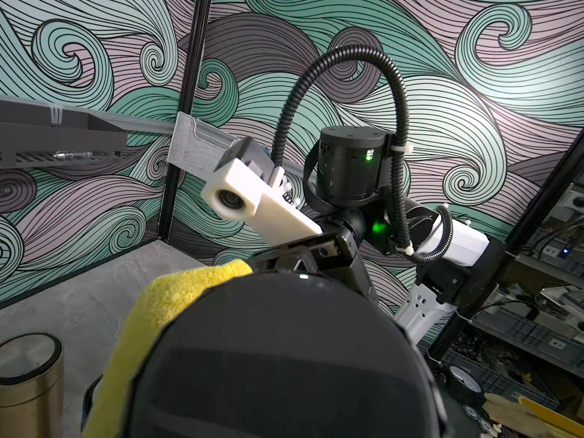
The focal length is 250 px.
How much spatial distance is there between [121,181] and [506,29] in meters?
1.04

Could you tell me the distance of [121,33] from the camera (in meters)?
0.55

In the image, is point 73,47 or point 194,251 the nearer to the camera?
point 73,47

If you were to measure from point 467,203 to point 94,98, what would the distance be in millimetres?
959

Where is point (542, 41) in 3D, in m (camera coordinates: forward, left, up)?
(0.567, -0.547, 0.363)

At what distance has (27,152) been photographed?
0.35 meters

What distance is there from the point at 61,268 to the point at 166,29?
25.87 inches

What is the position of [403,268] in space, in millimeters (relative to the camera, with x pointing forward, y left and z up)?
(767, -341, -145)

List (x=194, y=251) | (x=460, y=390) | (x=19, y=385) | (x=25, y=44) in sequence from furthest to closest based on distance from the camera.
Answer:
(x=194, y=251)
(x=460, y=390)
(x=25, y=44)
(x=19, y=385)

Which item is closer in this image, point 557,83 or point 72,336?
point 72,336

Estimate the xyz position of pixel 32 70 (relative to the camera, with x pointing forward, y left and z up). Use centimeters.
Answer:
(43.3, 47.4, 25.3)

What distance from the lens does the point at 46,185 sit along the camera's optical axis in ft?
1.73

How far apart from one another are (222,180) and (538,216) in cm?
79.7

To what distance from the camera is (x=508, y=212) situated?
0.66 meters

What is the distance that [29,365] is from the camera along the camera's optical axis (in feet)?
0.78

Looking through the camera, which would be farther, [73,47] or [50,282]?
[50,282]

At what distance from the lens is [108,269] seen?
0.68 meters

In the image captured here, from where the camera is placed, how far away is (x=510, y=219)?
66.4 centimetres

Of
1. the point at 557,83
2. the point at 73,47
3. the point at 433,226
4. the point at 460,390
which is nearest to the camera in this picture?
the point at 433,226

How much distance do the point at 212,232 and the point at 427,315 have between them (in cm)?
71.3

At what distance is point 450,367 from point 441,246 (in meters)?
0.61

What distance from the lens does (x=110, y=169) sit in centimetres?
66.0

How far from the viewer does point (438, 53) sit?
0.62m
